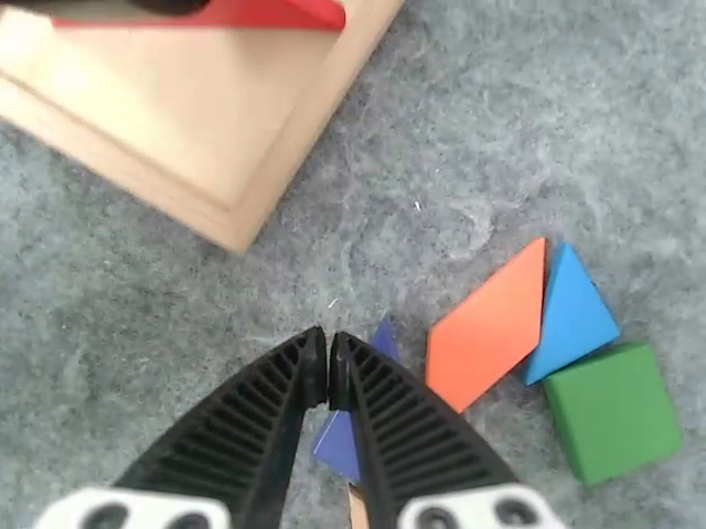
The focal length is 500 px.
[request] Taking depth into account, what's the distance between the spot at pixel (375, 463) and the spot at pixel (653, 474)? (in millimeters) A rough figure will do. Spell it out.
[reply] one hundred thirty-one millimetres
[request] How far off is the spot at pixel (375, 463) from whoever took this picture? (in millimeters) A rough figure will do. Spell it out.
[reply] eighty-five millimetres
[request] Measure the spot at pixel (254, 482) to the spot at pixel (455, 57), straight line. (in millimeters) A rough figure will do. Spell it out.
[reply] one hundred forty-eight millimetres
